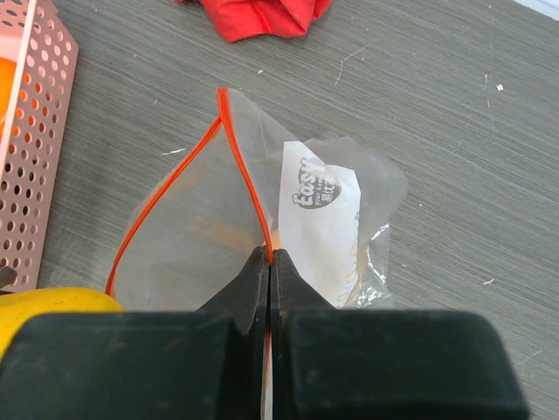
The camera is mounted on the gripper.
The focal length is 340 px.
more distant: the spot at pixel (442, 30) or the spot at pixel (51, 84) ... spot at pixel (442, 30)
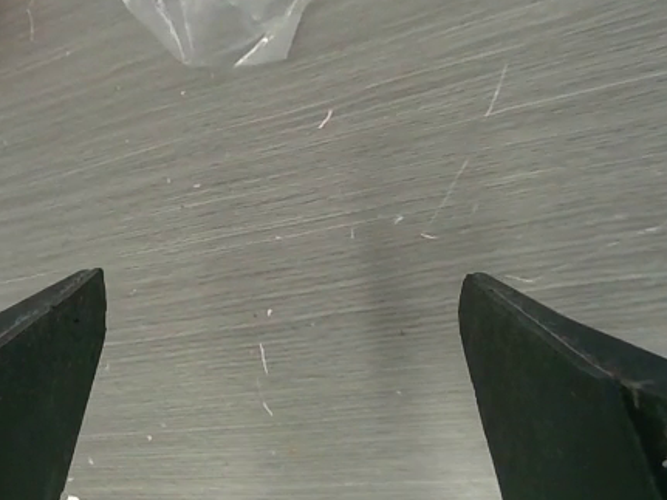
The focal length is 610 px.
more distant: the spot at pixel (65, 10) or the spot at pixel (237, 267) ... spot at pixel (65, 10)
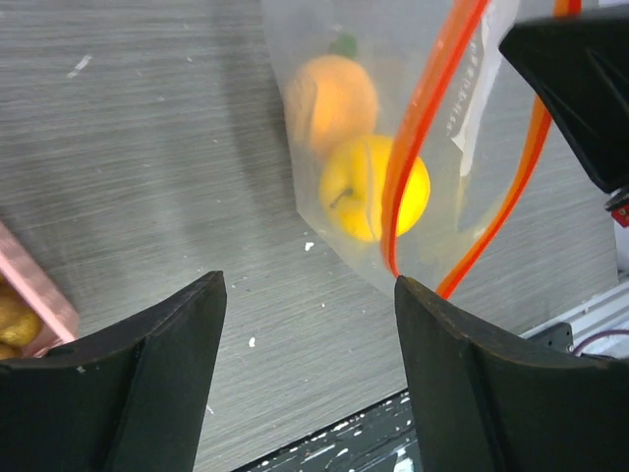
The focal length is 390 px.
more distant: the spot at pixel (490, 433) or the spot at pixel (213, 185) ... spot at pixel (213, 185)
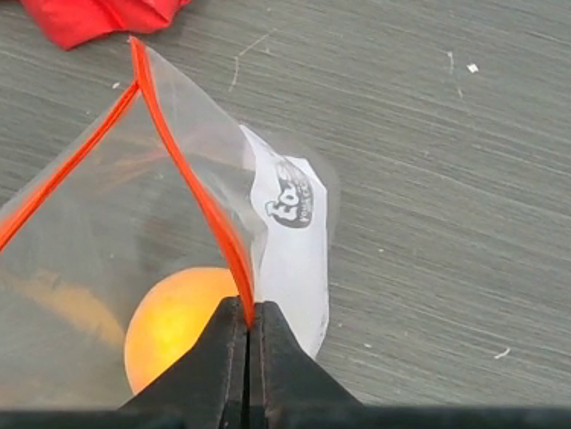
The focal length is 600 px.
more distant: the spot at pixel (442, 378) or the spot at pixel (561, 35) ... spot at pixel (561, 35)
